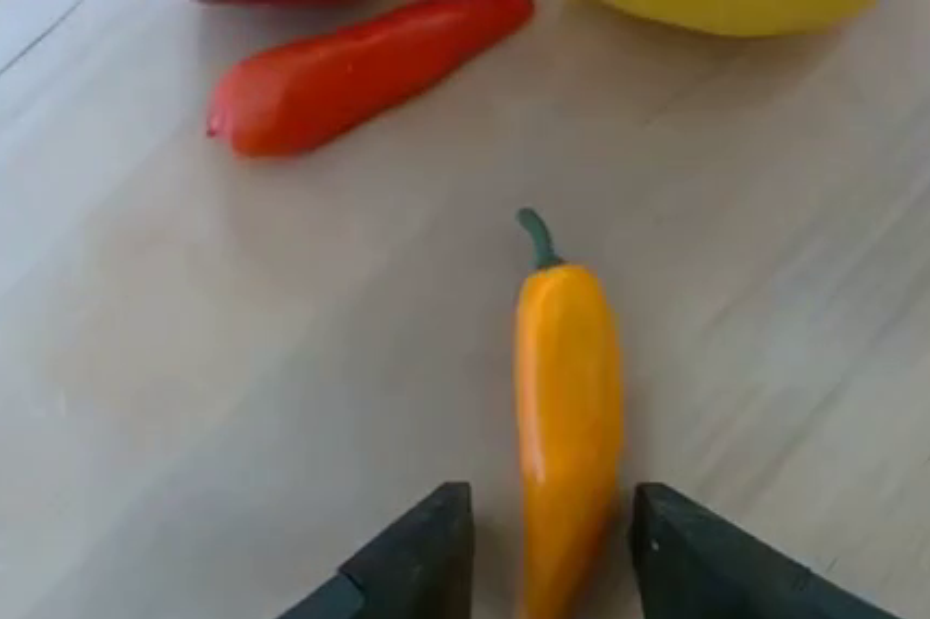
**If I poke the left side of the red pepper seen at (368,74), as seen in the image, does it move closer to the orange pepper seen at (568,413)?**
yes

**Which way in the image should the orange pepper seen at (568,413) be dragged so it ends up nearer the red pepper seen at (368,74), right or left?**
left

